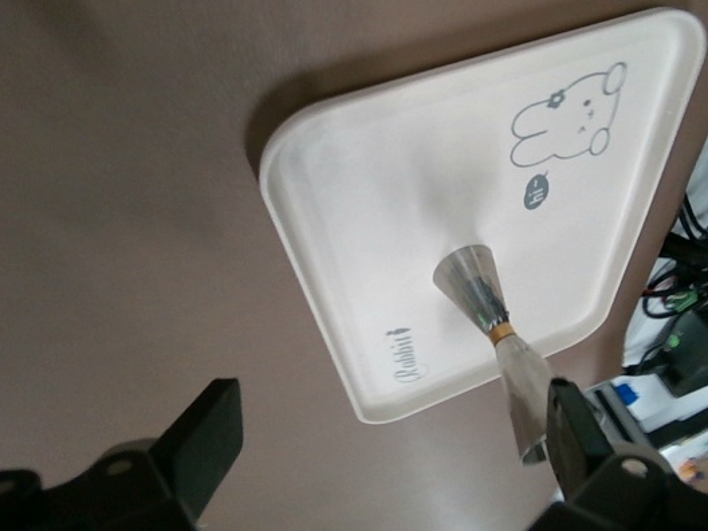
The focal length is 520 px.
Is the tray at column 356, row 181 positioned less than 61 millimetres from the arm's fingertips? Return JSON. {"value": false}
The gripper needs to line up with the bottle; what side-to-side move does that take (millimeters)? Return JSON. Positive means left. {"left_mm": -47}
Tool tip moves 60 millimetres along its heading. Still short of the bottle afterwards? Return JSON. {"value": true}
